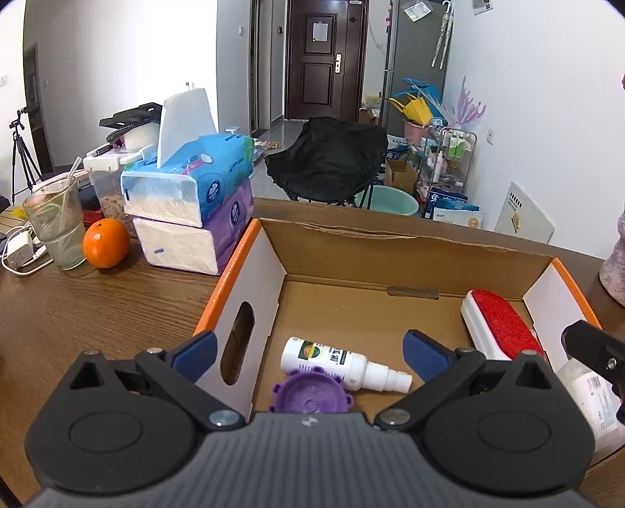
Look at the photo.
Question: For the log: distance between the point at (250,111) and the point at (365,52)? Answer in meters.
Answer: 2.01 meters

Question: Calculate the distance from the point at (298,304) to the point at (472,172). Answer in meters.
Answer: 1.81 meters

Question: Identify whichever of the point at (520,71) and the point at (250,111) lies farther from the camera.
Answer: the point at (250,111)

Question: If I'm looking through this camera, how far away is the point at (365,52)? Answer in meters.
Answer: 3.40 meters

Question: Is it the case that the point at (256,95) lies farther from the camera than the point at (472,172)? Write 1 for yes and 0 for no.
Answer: 1

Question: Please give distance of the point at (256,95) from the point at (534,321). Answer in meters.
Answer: 3.67 meters

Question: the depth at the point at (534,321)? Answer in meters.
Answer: 0.25 meters

